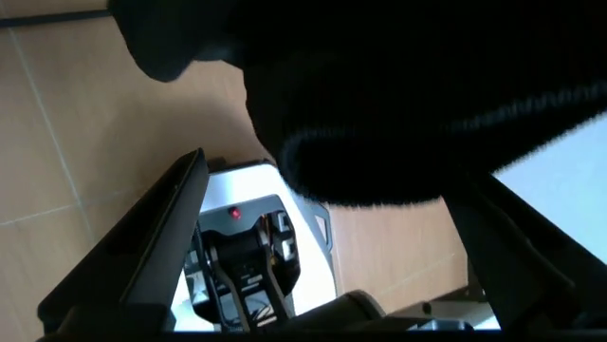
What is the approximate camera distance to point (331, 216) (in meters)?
1.314

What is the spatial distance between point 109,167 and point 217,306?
53.9cm

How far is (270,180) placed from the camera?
36.70 inches

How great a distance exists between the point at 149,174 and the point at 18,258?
422 mm

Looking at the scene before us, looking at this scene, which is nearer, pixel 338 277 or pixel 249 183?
pixel 249 183

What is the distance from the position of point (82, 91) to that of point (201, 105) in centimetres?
33.8

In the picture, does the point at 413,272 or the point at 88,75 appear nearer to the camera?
the point at 88,75

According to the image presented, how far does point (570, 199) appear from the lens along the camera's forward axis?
1221mm

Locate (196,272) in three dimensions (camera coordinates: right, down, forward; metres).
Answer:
(-0.302, 0.296, 0.908)

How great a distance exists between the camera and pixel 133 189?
995 millimetres

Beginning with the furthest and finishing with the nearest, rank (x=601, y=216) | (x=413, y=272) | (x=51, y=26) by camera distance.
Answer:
1. (x=413, y=272)
2. (x=601, y=216)
3. (x=51, y=26)

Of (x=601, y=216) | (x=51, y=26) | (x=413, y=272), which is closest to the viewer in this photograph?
(x=51, y=26)

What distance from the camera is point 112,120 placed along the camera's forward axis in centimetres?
94.2

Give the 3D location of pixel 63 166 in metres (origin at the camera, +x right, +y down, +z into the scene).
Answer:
(-0.696, -0.013, 0.907)

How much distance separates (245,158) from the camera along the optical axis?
44.72 inches

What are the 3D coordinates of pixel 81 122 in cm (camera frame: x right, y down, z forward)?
(-64.5, -14.5, 91.0)

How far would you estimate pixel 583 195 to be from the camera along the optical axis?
1201 millimetres

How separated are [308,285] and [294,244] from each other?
15.8 cm

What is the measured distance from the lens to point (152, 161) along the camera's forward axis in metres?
1.008

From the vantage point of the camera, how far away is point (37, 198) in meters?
0.892

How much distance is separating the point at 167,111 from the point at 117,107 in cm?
14.2

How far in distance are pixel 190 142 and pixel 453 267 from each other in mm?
1533
